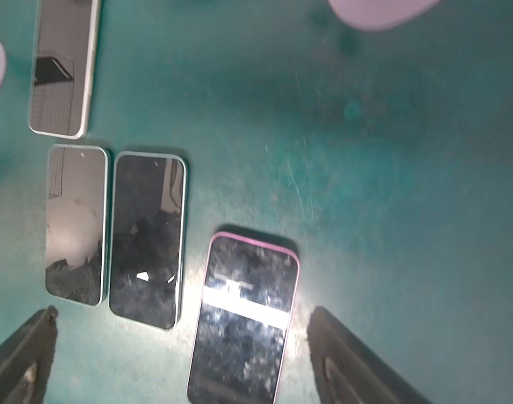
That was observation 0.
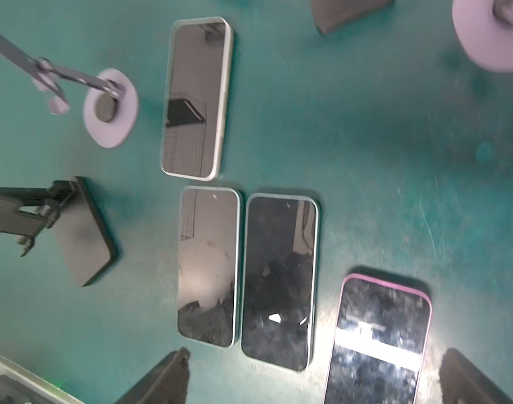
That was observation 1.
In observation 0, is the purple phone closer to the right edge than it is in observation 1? no
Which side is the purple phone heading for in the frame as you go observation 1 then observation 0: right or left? left
